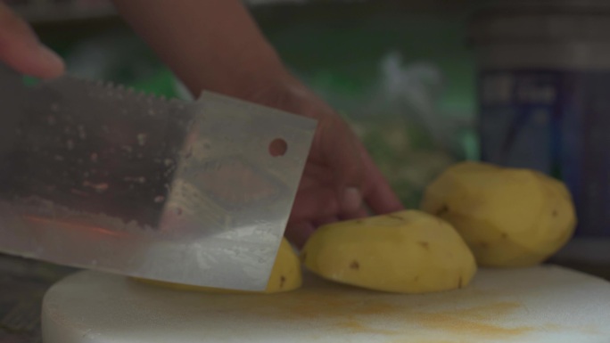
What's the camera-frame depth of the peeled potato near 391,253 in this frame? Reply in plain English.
From where the picture was taken, the peeled potato near 391,253 is about 62.4 centimeters away.
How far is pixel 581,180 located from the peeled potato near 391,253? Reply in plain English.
distance from pixel 581,180 to the peeled potato near 391,253 is roughly 22.8 centimeters
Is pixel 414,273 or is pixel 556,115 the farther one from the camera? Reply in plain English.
Between pixel 414,273 and pixel 556,115, the more distant from the lens is pixel 556,115.
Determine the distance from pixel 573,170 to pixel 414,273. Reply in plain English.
Pixel 414,273 lies at a distance from pixel 573,170 of about 22.1 centimeters.
